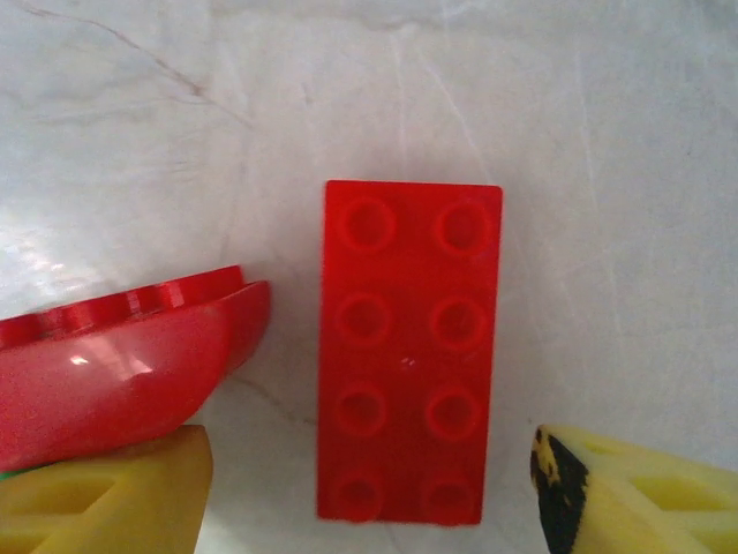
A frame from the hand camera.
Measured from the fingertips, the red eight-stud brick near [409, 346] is 27 millimetres away.
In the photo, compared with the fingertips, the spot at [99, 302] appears higher.
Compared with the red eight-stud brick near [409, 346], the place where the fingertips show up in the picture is lower.
